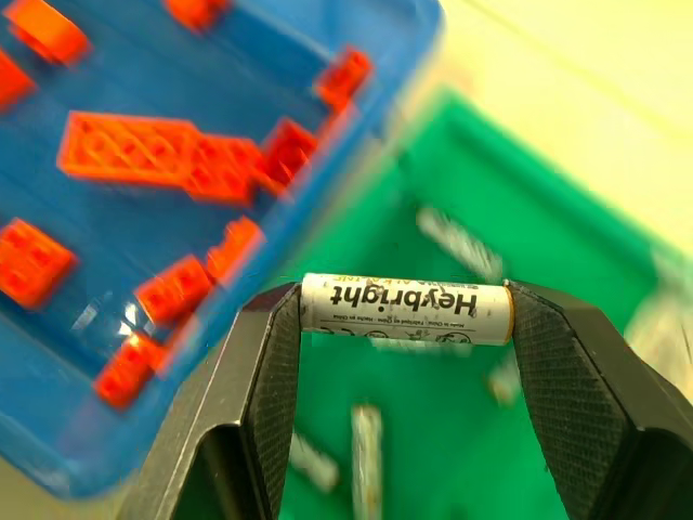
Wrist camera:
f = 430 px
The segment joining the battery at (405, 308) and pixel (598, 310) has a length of 0.04 m.
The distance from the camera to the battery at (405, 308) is 0.10 m.
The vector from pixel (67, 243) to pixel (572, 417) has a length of 0.21 m.
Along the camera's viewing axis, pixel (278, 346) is 0.08 m out.
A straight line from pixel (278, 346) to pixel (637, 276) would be 0.20 m long.
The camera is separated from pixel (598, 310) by 0.07 m.
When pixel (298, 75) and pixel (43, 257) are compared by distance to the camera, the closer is pixel (43, 257).
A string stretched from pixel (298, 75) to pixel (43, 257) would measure 0.15 m.
